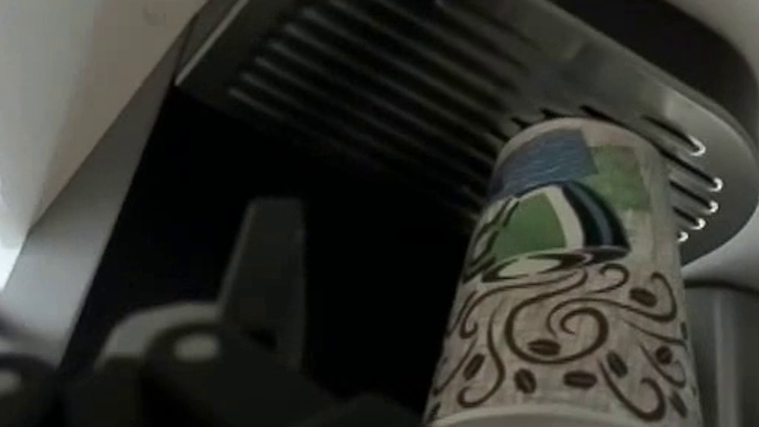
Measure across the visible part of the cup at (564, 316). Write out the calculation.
Real size ≈ 7.1 cm
Opposite edges: (445, 336), (683, 297)
Size in pixels = √((683 − 445)² + (336 − 297)²) = 241 px
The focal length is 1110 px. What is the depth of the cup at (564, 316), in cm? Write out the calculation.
Depth = focal length × real size / size in pixels = 1110 × 7.1 / 241 = 32.7 cm
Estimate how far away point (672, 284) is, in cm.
32.8
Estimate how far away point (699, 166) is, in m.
0.38
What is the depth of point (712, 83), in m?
0.36
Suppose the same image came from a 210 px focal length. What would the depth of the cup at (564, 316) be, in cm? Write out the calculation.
Depth = focal length × real size / size in pixels = 210 × 7.1 / 241 = 6.2 cm
